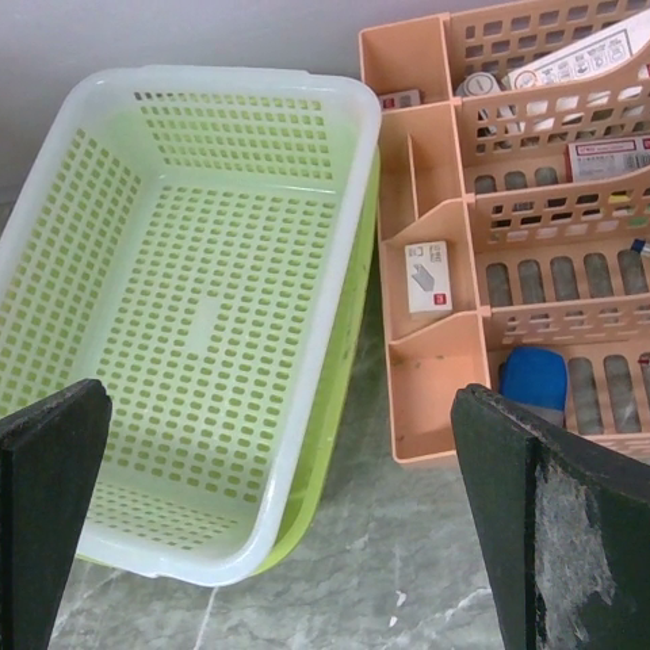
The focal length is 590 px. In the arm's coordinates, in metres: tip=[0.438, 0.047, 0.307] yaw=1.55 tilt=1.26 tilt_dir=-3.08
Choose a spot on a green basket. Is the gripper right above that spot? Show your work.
Green basket: at (178, 298)
Where the gripper would land: (393, 500)
Offset right in the picture ≈ -0.174 m
Offset up in the picture ≈ 0.168 m
Picture right, in the arm's axes = (cos(yaw), sin(yaw)) = (cos(1.55), sin(1.55)) = (0.021, 1.000)
Picture up, in the arm's axes = (-sin(yaw), cos(yaw)) = (-1.000, 0.021)
Move = offset right × picture right + offset up × picture up = -0.174 × (0.021, 1.000) + 0.168 × (-1.000, 0.021) = (-0.172, -0.170) m
New position = tip + move = (0.438, 0.047) + (-0.172, -0.170) = (0.266, -0.123) m
Length of the move = √((-0.172)² + (-0.170)²) = 0.242 m
Lined up (within 0.02 m)? 0.242 ≥ 0.02, so no
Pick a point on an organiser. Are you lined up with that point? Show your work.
Organiser: at (638, 230)
Where the gripper would land: (393, 500)
Offset right in the picture ≈ 0.192 m
Offset up in the picture ≈ 0.185 m
Picture right, in the arm's axes = (cos(yaw), sin(yaw)) = (cos(1.55), sin(1.55)) = (0.021, 1.000)
Picture up, in the arm's axes = (-sin(yaw), cos(yaw)) = (-1.000, 0.021)
Move = offset right × picture right + offset up × picture up = 0.192 × (0.021, 1.000) + 0.185 × (-1.000, 0.021) = (-0.181, 0.196) m
New position = tip + move = (0.438, 0.047) + (-0.181, 0.196) = (0.257, 0.243) m
Length of the move = √((-0.181)² + 0.196²) = 0.267 m
Lined up (within 0.02 m)? 0.267 ≥ 0.02, so no
